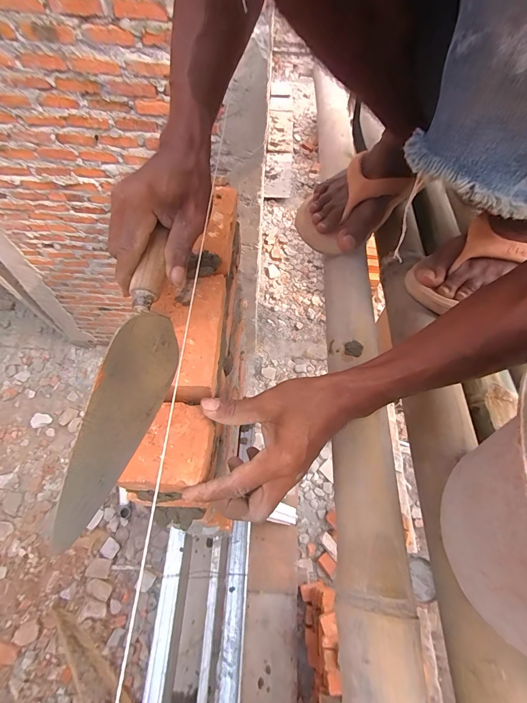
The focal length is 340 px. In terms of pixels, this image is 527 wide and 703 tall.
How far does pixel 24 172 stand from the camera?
4.566 feet

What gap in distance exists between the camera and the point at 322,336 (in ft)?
8.78

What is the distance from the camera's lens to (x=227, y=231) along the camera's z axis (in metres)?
0.44

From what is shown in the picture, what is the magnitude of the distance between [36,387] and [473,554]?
2866 mm

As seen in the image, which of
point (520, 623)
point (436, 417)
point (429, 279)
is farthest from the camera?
point (429, 279)

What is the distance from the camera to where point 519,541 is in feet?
0.59

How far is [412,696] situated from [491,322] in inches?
10.98

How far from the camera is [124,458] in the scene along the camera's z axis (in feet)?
0.92

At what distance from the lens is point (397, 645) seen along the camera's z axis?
0.25m

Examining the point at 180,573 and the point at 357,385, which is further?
the point at 180,573

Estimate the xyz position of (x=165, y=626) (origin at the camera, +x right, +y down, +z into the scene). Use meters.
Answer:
(-0.165, 0.464, 0.566)

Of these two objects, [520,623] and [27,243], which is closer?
[520,623]

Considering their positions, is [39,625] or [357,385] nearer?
[357,385]

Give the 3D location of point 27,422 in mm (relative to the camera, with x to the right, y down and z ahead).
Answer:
(-1644, 496, 2336)

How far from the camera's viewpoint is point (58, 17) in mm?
980

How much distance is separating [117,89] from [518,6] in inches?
55.71

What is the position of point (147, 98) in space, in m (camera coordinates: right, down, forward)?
(-0.393, -0.855, 1.137)

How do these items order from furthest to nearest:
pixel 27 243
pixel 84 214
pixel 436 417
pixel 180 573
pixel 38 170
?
pixel 27 243 → pixel 84 214 → pixel 38 170 → pixel 180 573 → pixel 436 417

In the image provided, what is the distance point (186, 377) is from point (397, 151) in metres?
0.39

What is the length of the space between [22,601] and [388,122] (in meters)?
2.60

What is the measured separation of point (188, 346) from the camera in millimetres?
348

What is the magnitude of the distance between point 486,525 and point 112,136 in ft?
5.20

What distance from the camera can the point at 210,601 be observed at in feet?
4.03
